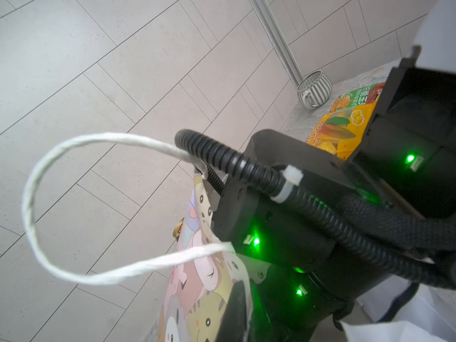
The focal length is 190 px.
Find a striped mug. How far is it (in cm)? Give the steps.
Position in the image: (314, 89)
Opposite edges: (305, 77), (323, 103)
Apparent size = √((323 − 305)² + (103 − 77)²) = 32 px
Physical size ≈ 10.7 cm
Distance = focal length × physical size / apparent size = 190 × 10.7 / 32 = 63.5 cm
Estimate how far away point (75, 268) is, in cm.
40.8
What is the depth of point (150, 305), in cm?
49.0
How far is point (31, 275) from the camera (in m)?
0.37
